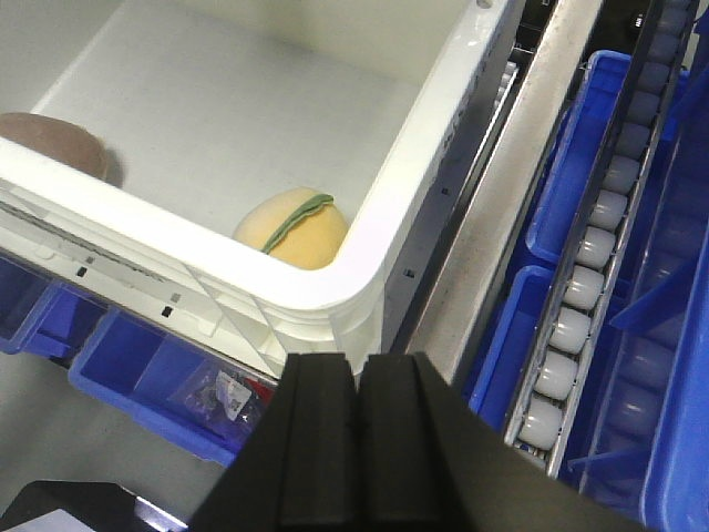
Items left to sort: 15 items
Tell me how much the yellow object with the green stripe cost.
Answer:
I can't tell from a photo what the yellow object cost.
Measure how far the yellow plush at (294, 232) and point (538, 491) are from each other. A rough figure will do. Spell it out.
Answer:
thirty-one centimetres
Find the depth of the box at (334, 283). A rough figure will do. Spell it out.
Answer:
nineteen centimetres
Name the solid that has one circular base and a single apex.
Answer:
A cone
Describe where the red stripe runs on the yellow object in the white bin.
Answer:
The stripe on the yellow object is green, not red, and it runs across its top.
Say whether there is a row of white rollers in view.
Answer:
Yes, a row of white rollers runs along the right side.
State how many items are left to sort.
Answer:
15 items
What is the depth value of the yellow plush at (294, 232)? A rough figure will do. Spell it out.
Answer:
thirty-seven centimetres
